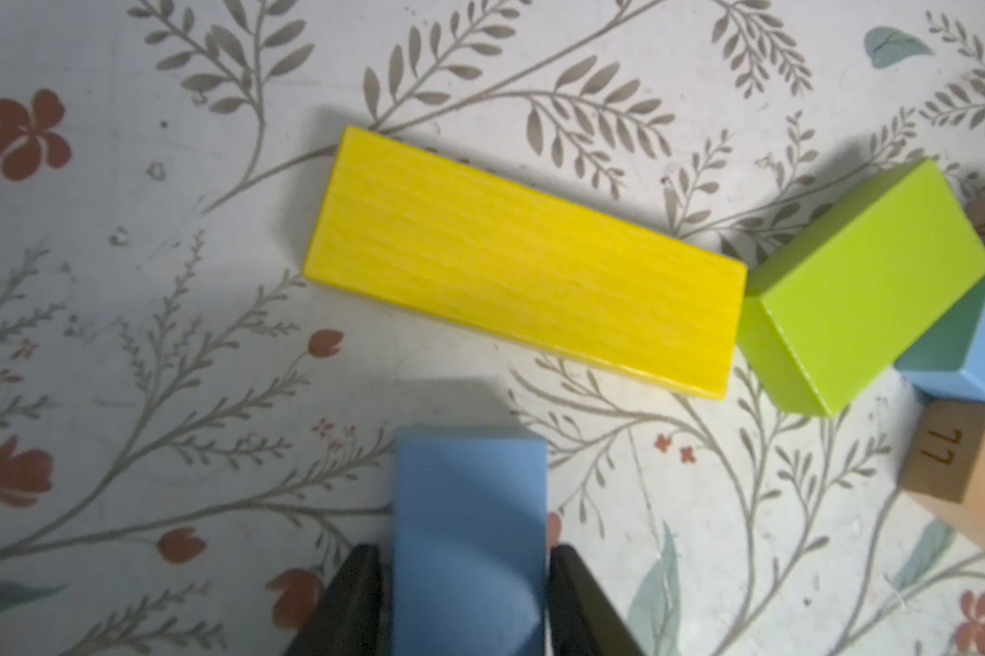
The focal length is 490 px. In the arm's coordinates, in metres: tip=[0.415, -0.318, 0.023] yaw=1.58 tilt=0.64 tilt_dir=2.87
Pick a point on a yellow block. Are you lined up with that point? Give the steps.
Yellow block: at (434, 236)
Going straight down, the gripper lands at: (460, 566)
Offset right in the image ~ -0.006 m
Offset up in the image ~ 0.060 m
Image right, in the arm's axes = (cos(yaw), sin(yaw)) = (cos(1.58), sin(1.58)) = (-0.009, 1.000)
Image up, in the arm's axes = (-sin(yaw), cos(yaw)) = (-1.000, -0.009)
Move = offset right * image right + offset up * image up = -0.006 * (-0.009, 1.000) + 0.060 * (-1.000, -0.009) = (-0.060, -0.007) m
Goal = tip + move = (0.415, -0.318) + (-0.060, -0.007) = (0.355, -0.325) m
Distance to move = sqrt((-0.060)**2 + (-0.007)**2) = 0.060 m
Lined up (within 0.02 m)? 0.060 >= 0.02, so no
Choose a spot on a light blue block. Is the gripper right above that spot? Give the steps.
Light blue block: at (472, 476)
Going straight down, the gripper lands at: (460, 566)
Offset right in the image ~ 0.000 m
Offset up in the image ~ 0.018 m
Image right, in the arm's axes = (cos(yaw), sin(yaw)) = (cos(1.58), sin(1.58)) = (-0.009, 1.000)
Image up, in the arm's axes = (-sin(yaw), cos(yaw)) = (-1.000, -0.009)
Move = offset right * image right + offset up * image up = 0.000 * (-0.009, 1.000) + 0.018 * (-1.000, -0.009) = (-0.018, 0.000) m
Goal = tip + move = (0.415, -0.318) + (-0.018, 0.000) = (0.397, -0.318) m
Distance to move = sqrt((-0.018)**2 + 0.000**2) = 0.018 m
Lined up (within 0.02 m)? 0.018 < 0.02, so yes
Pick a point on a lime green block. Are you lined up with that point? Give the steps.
Lime green block: at (880, 266)
Going straight down, the gripper lands at: (460, 566)
Offset right in the image ~ 0.097 m
Offset up in the image ~ 0.058 m
Image right, in the arm's axes = (cos(yaw), sin(yaw)) = (cos(1.58), sin(1.58)) = (-0.009, 1.000)
Image up, in the arm's axes = (-sin(yaw), cos(yaw)) = (-1.000, -0.009)
Move = offset right * image right + offset up * image up = 0.097 * (-0.009, 1.000) + 0.058 * (-1.000, -0.009) = (-0.059, 0.096) m
Goal = tip + move = (0.415, -0.318) + (-0.059, 0.096) = (0.356, -0.222) m
Distance to move = sqrt((-0.059)**2 + 0.096**2) = 0.113 m
Lined up (within 0.02 m)? 0.113 >= 0.02, so no
